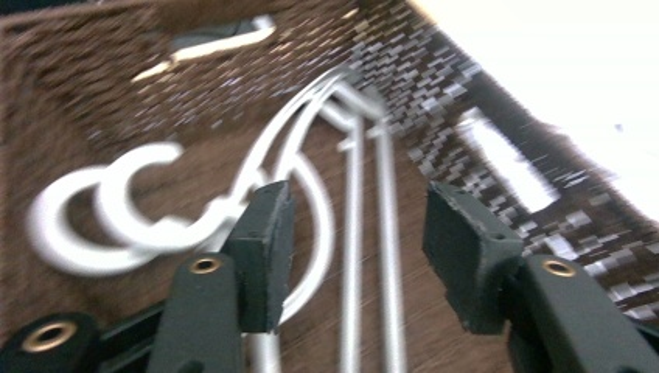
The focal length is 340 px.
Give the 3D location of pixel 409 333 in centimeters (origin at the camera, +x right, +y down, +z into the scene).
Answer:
(5.5, 10.2, 23.4)

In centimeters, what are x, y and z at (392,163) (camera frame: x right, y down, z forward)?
(5.7, -2.1, 30.6)

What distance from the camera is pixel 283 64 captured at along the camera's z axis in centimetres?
30.9

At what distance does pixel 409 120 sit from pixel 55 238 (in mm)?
257

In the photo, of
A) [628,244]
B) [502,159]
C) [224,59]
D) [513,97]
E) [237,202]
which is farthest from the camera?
[224,59]

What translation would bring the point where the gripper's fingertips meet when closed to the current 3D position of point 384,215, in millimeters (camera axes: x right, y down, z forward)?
(36, 16, 164)

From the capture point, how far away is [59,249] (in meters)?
0.160

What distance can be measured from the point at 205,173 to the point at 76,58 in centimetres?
11.6

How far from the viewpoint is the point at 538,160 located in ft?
0.647

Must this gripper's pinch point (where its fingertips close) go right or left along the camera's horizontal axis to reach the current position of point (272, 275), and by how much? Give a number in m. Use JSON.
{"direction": "left", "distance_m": 0.022}

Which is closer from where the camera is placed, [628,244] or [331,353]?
[628,244]

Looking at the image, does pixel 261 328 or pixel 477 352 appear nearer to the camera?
pixel 261 328

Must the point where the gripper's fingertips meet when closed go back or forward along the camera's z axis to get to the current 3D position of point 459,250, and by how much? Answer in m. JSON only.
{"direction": "back", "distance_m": 0.031}

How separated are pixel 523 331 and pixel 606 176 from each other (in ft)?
0.494

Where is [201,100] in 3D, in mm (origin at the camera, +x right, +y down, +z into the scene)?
(-113, -76, 296)

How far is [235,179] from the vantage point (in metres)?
0.286

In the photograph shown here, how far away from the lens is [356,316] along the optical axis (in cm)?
23.5

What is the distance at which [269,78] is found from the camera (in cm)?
31.4

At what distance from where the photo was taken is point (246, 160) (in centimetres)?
29.5

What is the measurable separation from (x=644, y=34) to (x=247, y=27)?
551 mm

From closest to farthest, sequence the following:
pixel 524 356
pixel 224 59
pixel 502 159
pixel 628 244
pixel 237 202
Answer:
pixel 524 356
pixel 628 244
pixel 502 159
pixel 237 202
pixel 224 59

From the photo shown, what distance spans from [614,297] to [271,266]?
20.6cm

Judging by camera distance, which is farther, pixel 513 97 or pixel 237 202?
pixel 237 202

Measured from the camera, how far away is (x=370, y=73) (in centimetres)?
32.2

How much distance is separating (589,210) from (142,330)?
21.2 centimetres

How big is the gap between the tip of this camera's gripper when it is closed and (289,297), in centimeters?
14.2

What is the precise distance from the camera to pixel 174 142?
299 millimetres
